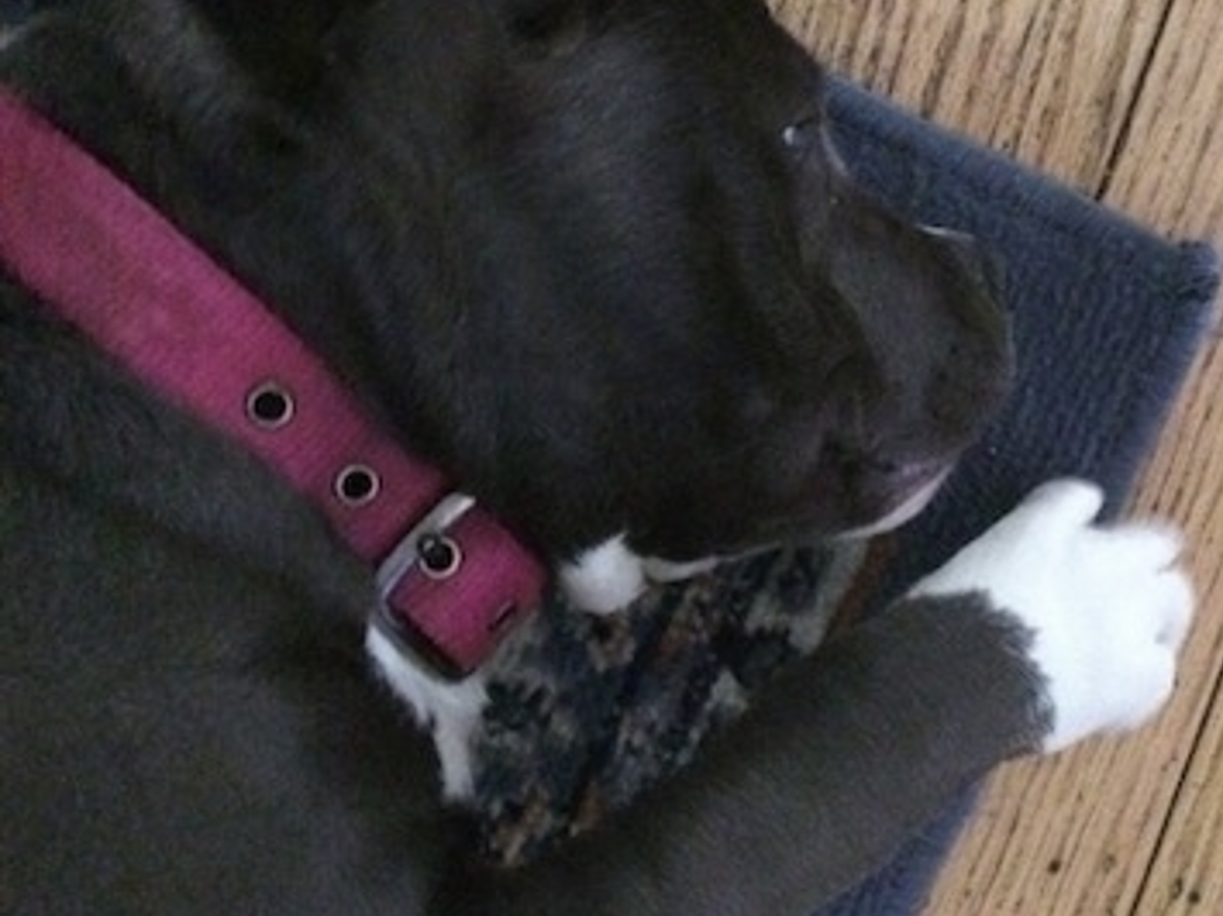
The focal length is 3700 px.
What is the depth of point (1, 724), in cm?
76.3
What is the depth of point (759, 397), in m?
0.807
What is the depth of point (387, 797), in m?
0.782
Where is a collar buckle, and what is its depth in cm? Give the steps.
Pixel: (432, 566)
Edges: (411, 666), (449, 490)
Apparent span = sqrt((449 - 411)^2 + (666 - 490)^2) = 180 px
Physical span: about 3.9 cm
Distance from the camera = focal length * physical span / apparent span = 3700 * 3.9 / 180 = 80.2 cm
